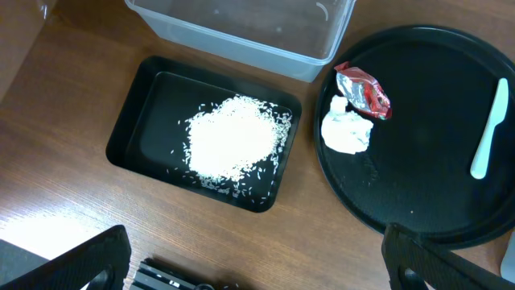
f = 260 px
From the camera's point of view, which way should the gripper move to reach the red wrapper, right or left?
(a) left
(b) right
(b) right

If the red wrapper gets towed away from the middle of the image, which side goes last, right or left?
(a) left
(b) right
(a) left

